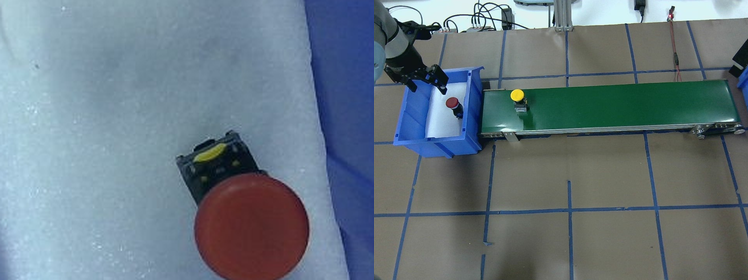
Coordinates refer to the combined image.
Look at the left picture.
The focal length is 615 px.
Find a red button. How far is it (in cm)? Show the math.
Position in the image: (249, 226)
Edge pixels: (194, 228), (293, 191)
Size in the image = √((293 - 194)² + (228 - 191)²) = 106 px
Actual size ≈ 3.5 cm
Distance from the camera = focal length × actual size / size in the image = 615 × 3.5 / 106 = 20.3 cm
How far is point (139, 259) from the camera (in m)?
0.284
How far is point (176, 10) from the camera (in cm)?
26.8
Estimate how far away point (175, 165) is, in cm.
27.7
